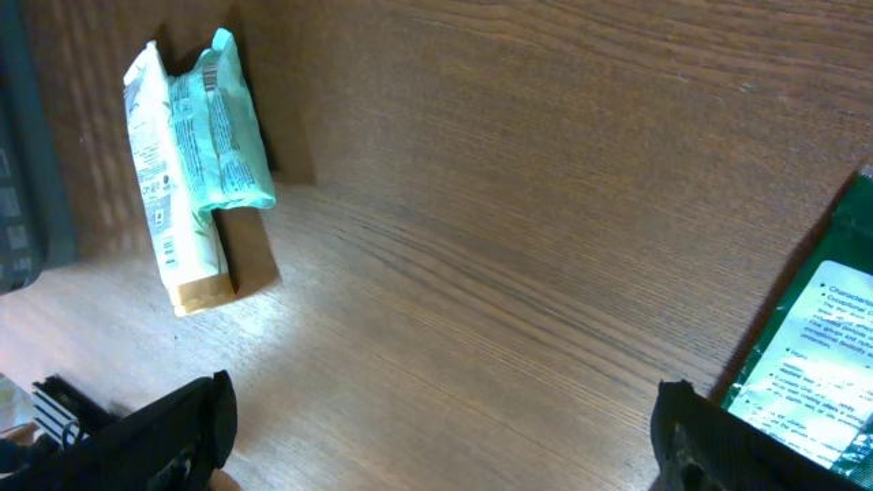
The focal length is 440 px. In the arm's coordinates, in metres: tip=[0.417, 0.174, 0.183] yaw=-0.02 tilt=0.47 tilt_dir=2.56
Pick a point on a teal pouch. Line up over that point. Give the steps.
Teal pouch: at (216, 131)
Going straight down, the gripper lands at: (558, 249)
Offset right in the picture: about -0.234 m
Offset up in the picture: about 0.072 m
Picture right, in the arm's axes = (cos(yaw), sin(yaw)) = (cos(-0.02), sin(-0.02)) = (1.000, -0.020)
Picture up, in the arm's axes = (-sin(yaw), cos(yaw)) = (0.020, 1.000)
Move = offset right * picture right + offset up * picture up = -0.234 * (1.000, -0.020) + 0.072 * (0.020, 1.000) = (-0.233, 0.077) m
Goal = tip + move = (0.417, 0.174) + (-0.233, 0.077) = (0.184, 0.251) m
Distance to move = sqrt((-0.233)^2 + 0.077^2) = 0.245 m
Lined up before the move (within 0.02 m)? 0.245 >= 0.02, so no
